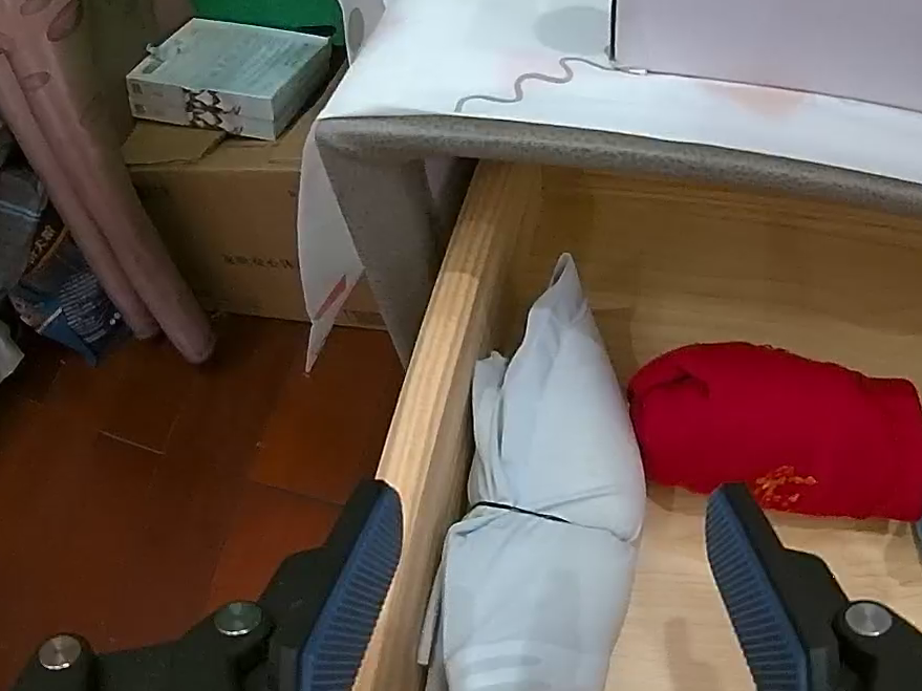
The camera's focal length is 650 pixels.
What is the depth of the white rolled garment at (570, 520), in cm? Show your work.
True span ≈ 5.9 cm
Endpoints: (471, 502), (639, 534)
Span in the image = √((639 − 471)² + (534 − 502)²) = 171 px
Distance from the camera = focal length × true span ÷ span in the image = 650 × 5.9 ÷ 171 = 22.4 cm
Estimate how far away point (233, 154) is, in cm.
51.7
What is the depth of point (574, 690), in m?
0.174
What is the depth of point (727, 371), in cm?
21.8
